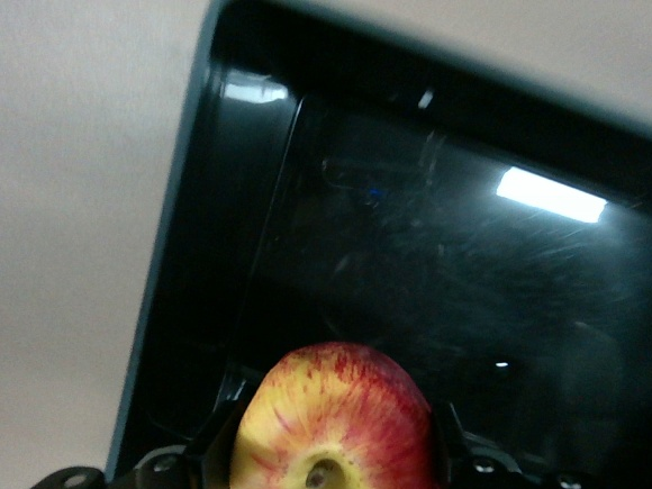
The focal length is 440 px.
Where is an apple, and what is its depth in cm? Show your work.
Position in the image: (331, 463)
Edge pixels: (236, 440), (431, 440)
Apparent size = 431 - 236 = 195 px
Actual size ≈ 5.9 cm
Depth = focal length * actual size / apparent size = 440 * 5.9 / 195 = 13.3 cm
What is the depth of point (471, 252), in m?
0.23
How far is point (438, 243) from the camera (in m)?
0.23
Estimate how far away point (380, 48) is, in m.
0.13
